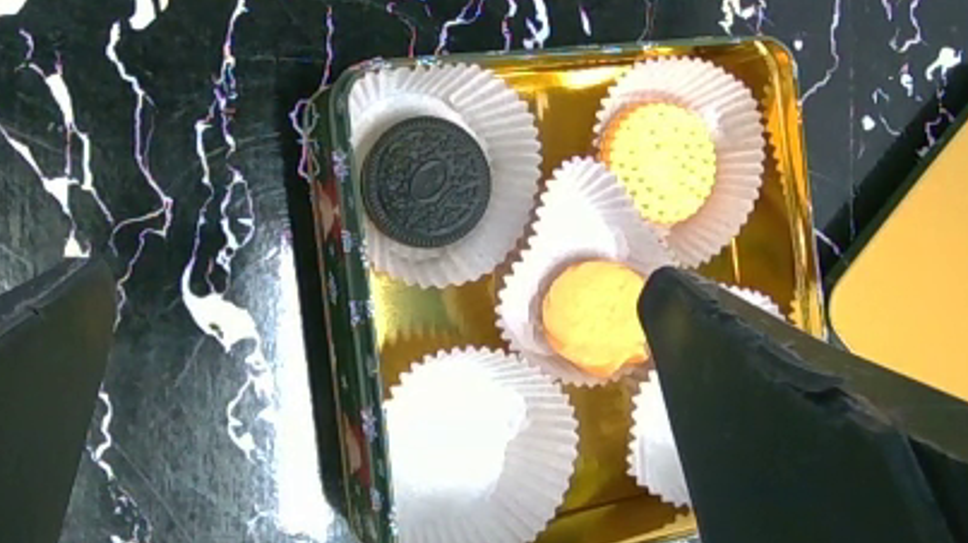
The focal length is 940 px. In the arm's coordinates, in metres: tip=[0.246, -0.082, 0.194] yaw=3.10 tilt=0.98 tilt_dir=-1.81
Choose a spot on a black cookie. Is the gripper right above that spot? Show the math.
Black cookie: pixel (423, 166)
Going straight down, the gripper lands at: (230, 269)
Offset right in the image ≈ 0.063 m
Offset up in the image ≈ 0.037 m
Image right, in the arm's axes = (cos(yaw), sin(yaw)) = (cos(3.10), sin(3.10)) = (-0.999, 0.042)
Image up, in the arm's axes = (-sin(yaw), cos(yaw)) = (-0.042, -0.999)
Move = offset right * image right + offset up * image up = 0.063 * (-0.999, 0.042) + 0.037 * (-0.042, -0.999) = (-0.064, -0.034) m
Goal = tip + move = (0.246, -0.082) + (-0.064, -0.034) = (0.182, -0.116) m
Length of the move = sqrt((-0.064)^2 + (-0.034)^2) = 0.072 m
Lined up (within 0.02 m)? 0.072 >= 0.02, so no
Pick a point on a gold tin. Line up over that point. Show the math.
Gold tin: pixel (366, 323)
Going straight down, the gripper lands at: (230, 269)
Offset right in the image ≈ 0.035 m
Offset up in the image ≈ -0.016 m
Image right, in the arm's axes = (cos(yaw), sin(yaw)) = (cos(3.10), sin(3.10)) = (-0.999, 0.042)
Image up, in the arm's axes = (-sin(yaw), cos(yaw)) = (-0.042, -0.999)
Move = offset right * image right + offset up * image up = 0.035 * (-0.999, 0.042) + (-0.016) * (-0.042, -0.999) = (-0.034, 0.017) m
Goal = tip + move = (0.246, -0.082) + (-0.034, 0.017) = (0.212, -0.065) m
Length of the move = sqrt((-0.034)^2 + 0.017^2) = 0.038 m
Lined up before moving (within 0.02 m)? 0.038 >= 0.02, so no
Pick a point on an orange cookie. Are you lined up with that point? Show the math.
Orange cookie: pixel (589, 315)
Going straight down, the gripper lands at: (230, 269)
Offset right in the image ≈ 0.126 m
Offset up in the image ≈ -0.016 m
Image right, in the arm's axes = (cos(yaw), sin(yaw)) = (cos(3.10), sin(3.10)) = (-0.999, 0.042)
Image up, in the arm's axes = (-sin(yaw), cos(yaw)) = (-0.042, -0.999)
Move = offset right * image right + offset up * image up = 0.126 * (-0.999, 0.042) + (-0.016) * (-0.042, -0.999) = (-0.125, 0.021) m
Goal = tip + move = (0.246, -0.082) + (-0.125, 0.021) = (0.121, -0.061) m
Length of the move = sqrt((-0.125)^2 + 0.021^2) = 0.127 m
Lined up (within 0.02 m)? 0.127 >= 0.02, so no
